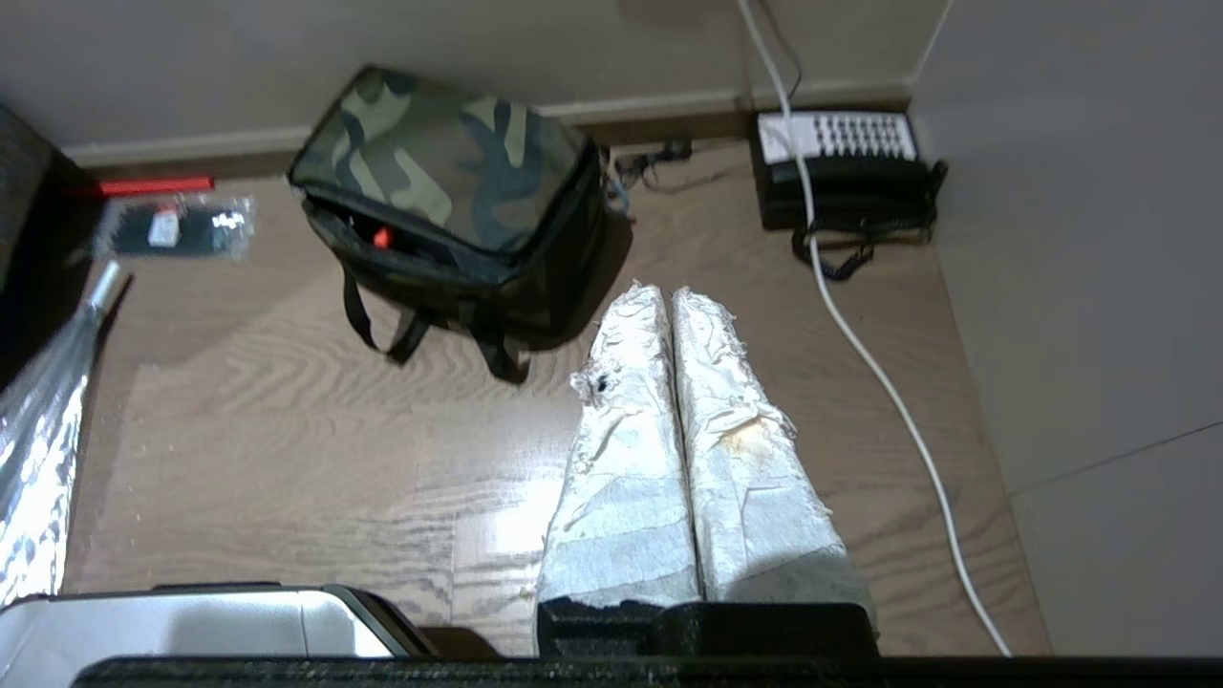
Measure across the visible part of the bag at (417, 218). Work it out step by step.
True span ≈ 34.9 cm
Opposite edges: (290, 172), (586, 280)
Apparent span = sqrt((586 - 290)^2 + (280 - 172)^2) = 315 px
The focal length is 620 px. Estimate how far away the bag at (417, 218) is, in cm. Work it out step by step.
Distance from the camera = focal length * true span / apparent span = 620 * 34.9 / 315 = 68.7 cm
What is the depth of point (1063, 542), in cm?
57.3
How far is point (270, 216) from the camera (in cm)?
87.1
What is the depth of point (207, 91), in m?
0.767
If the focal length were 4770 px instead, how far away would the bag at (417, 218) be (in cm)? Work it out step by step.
Distance from the camera = focal length * true span / apparent span = 4770 * 34.9 / 315 = 528.5 cm
